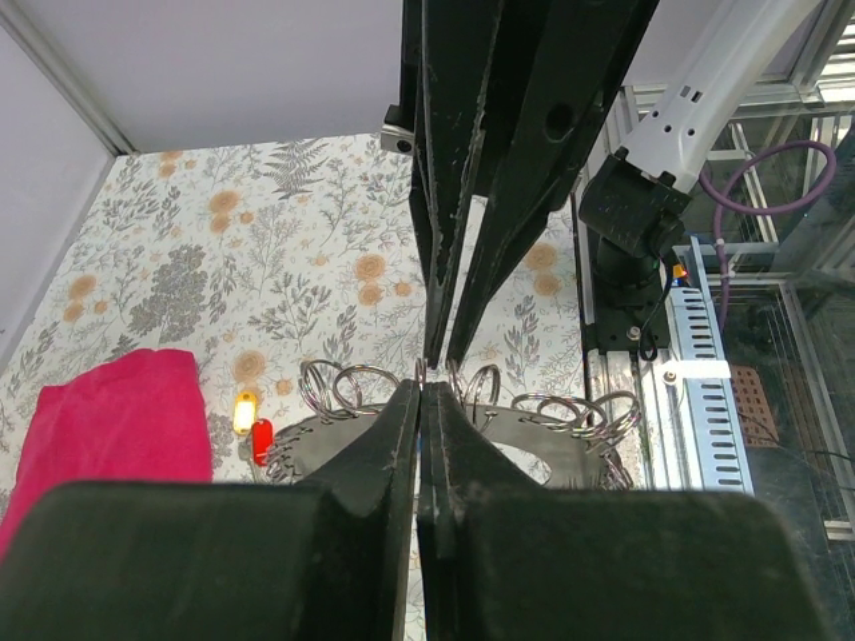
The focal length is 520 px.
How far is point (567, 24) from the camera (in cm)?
12.8
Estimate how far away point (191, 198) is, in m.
0.753
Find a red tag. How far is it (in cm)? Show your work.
Pixel: (262, 428)
Edge pixels: (262, 419), (262, 465)
Size in the image = 465 - 419 = 46 px
Real size ≈ 4.6 cm
Depth = focal length * real size / size in the image = 520 * 4.6 / 46 = 52.0 cm
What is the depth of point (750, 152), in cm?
67.2
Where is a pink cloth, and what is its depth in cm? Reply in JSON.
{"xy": [126, 421], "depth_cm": 54.5}
